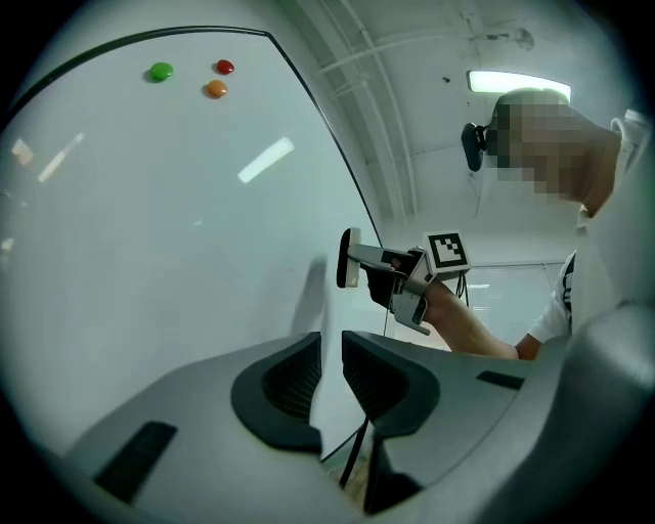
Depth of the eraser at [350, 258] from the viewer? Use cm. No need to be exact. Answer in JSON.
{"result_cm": 26}
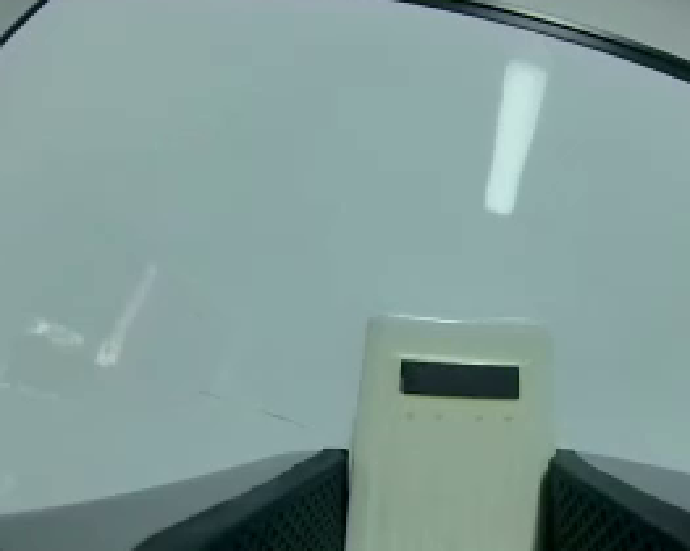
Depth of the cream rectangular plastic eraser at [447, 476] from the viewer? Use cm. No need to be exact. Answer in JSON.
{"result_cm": 9}
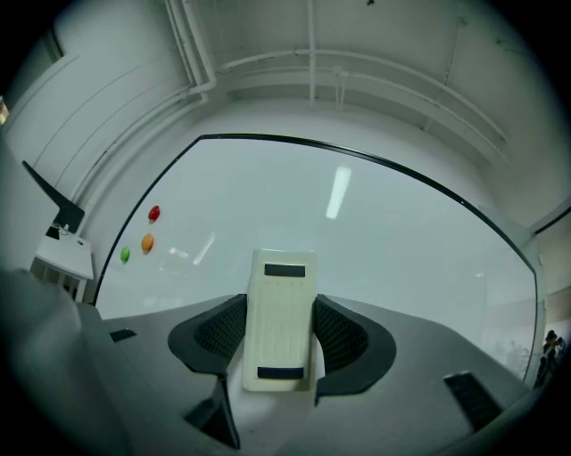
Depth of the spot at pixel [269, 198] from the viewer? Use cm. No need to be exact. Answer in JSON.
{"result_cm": 17}
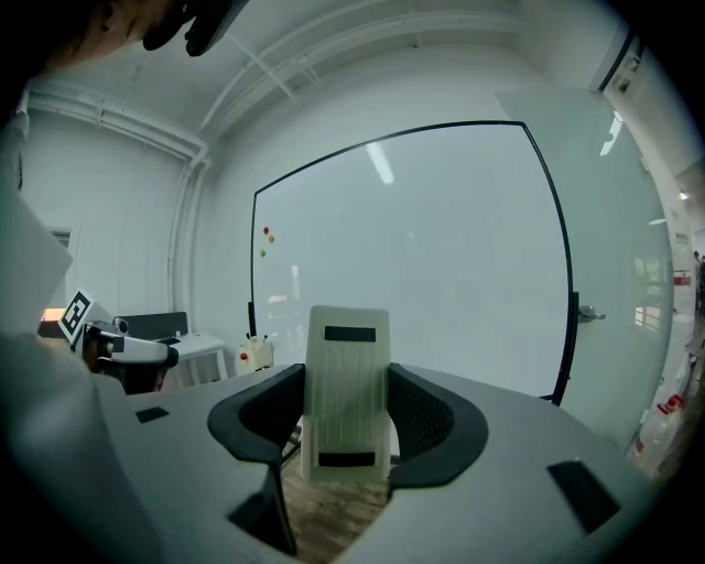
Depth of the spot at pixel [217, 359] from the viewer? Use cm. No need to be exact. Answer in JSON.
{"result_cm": 121}
